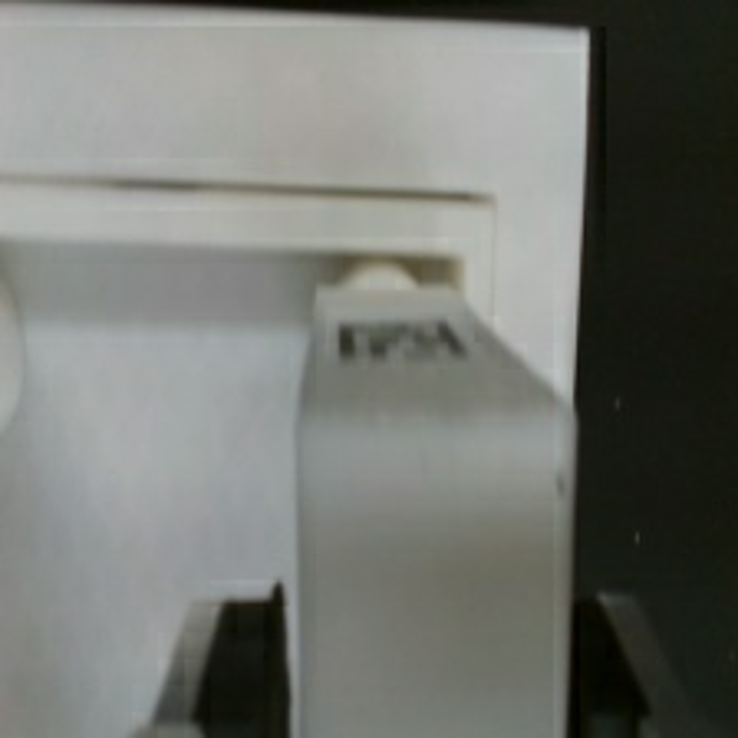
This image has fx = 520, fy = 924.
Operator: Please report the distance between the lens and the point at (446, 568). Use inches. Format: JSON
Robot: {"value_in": 2.6}
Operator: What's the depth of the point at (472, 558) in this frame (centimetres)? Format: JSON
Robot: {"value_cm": 6.5}
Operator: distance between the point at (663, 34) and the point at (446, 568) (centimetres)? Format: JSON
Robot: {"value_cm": 12.3}
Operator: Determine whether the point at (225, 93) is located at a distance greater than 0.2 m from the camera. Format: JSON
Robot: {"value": false}
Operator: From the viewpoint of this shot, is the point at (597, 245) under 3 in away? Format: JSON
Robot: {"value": false}
